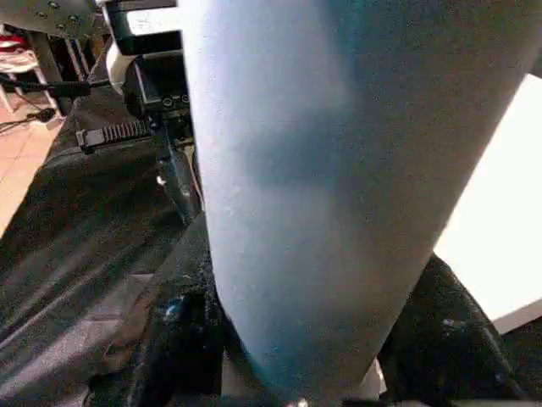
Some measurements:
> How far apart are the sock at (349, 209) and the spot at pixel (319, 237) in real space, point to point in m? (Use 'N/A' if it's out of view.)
N/A
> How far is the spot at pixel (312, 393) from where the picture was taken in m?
roughly 0.079 m
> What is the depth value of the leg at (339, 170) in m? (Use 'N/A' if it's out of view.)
roughly 0.047 m
